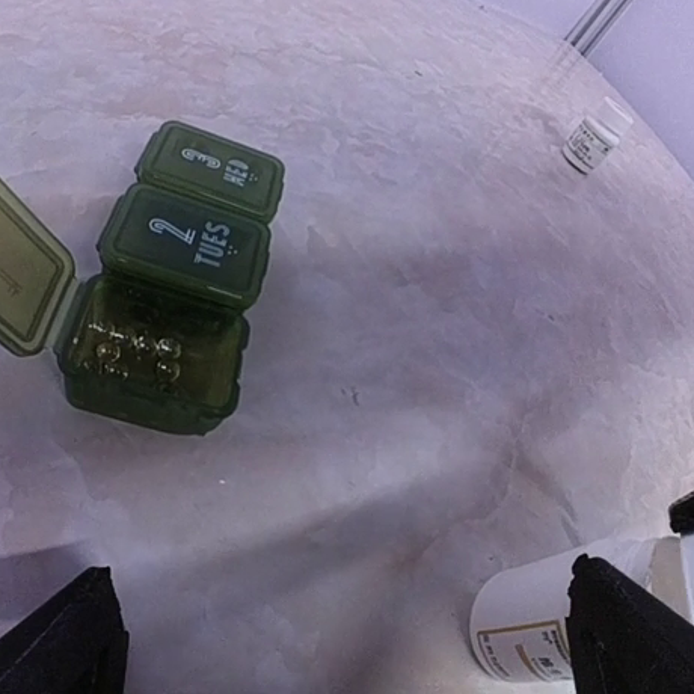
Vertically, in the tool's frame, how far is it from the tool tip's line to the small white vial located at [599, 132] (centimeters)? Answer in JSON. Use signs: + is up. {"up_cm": 7.3}
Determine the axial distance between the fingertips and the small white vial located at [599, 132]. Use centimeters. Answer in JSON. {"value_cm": 26.7}
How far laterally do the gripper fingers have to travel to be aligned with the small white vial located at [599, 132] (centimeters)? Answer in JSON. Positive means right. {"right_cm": 17.1}
